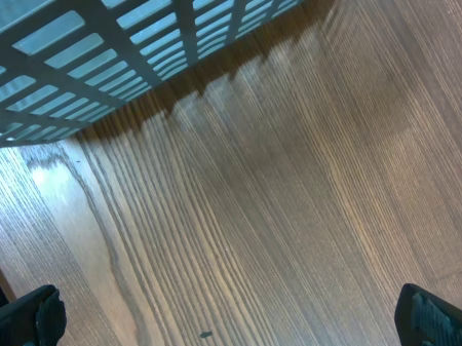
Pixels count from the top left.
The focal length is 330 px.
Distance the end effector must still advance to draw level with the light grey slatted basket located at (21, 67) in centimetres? 7.3
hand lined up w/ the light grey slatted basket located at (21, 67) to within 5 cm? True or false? false
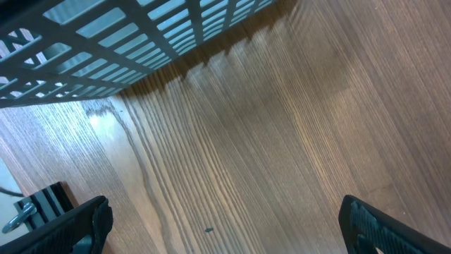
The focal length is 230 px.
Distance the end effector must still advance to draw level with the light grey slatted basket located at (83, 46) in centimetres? 7.4
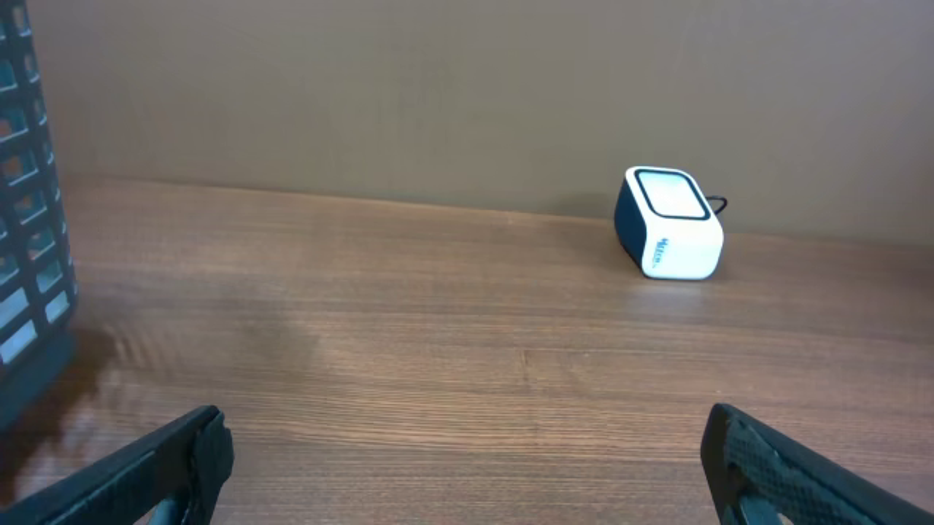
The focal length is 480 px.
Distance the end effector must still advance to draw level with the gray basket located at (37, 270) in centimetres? 17.6
